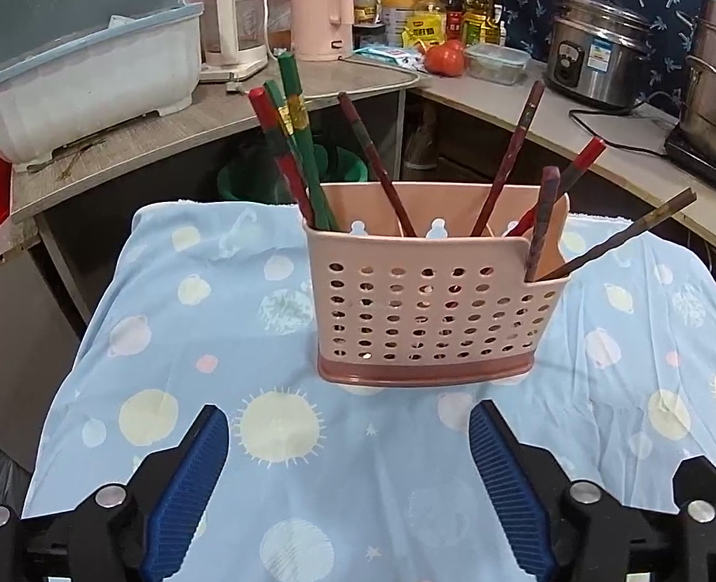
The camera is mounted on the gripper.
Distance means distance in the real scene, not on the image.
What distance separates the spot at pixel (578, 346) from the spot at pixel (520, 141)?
20.3 centimeters.
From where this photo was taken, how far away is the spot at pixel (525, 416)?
31.8 centimeters.
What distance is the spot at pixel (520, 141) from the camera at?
27.3 centimeters.
